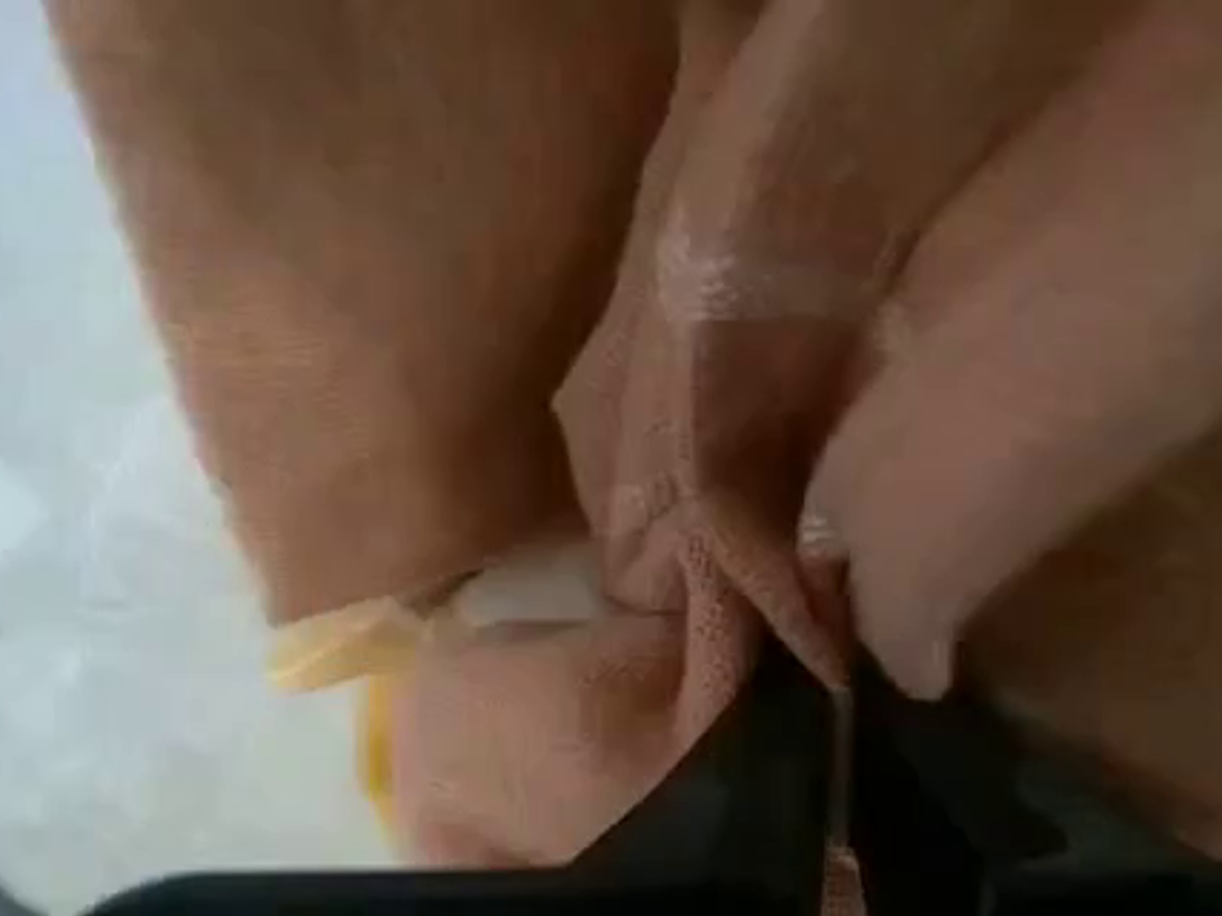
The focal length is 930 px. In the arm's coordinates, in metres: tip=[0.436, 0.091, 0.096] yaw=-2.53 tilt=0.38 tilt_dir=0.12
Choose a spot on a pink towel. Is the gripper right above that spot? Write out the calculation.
Pink towel: at (765, 545)
Going straight down, the gripper lands at: (954, 523)
Error right in the picture ≈ -0.005 m
Error up in the picture ≈ 0.018 m, after correcting for the viewing angle (in raw pixels, the point is below the landing spot)
Picture right, in the arm's axes = (cos(yaw), sin(yaw)) = (cos(-2.53), sin(-2.53)) = (-0.819, -0.574)
Picture up, in the arm's axes = (-sin(yaw), cos(yaw)) = (0.574, -0.819)
Move = error right × picture right + error up × picture up = -0.005 × (-0.819, -0.574) + 0.018 × (0.574, -0.819) = (0.014, -0.012) m
Target = tip + move = (0.436, 0.091) + (0.014, -0.012) = (0.450, 0.079) m
Length of the move = √(0.014² + (-0.012)²) = 0.018 m
Lined up (within 0.02 m)? 0.018 < 0.02, so yes
